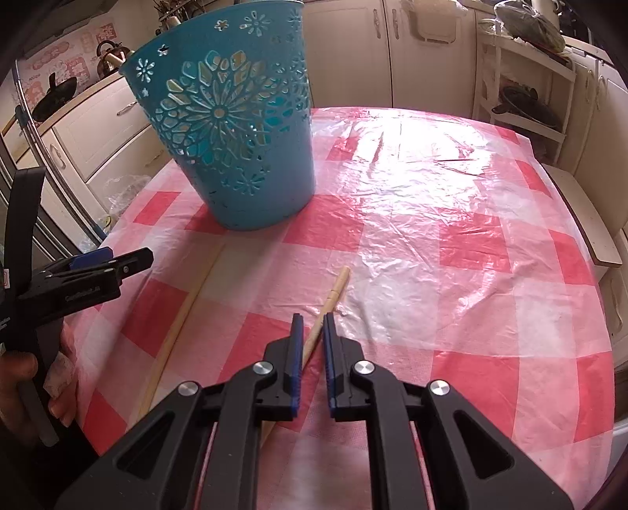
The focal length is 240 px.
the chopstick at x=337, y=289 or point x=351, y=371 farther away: the chopstick at x=337, y=289
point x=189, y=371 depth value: 124 mm
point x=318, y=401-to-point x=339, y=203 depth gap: 85 mm
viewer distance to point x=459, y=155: 206 mm
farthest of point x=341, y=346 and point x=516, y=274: point x=516, y=274
